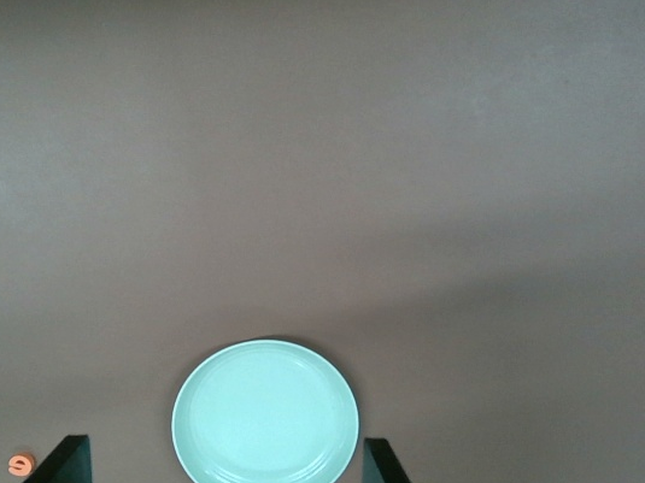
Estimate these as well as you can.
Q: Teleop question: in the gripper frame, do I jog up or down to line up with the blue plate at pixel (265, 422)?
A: Down.
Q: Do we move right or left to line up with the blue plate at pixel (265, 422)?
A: Right.
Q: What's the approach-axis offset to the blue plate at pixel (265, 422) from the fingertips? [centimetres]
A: 33.8 cm.
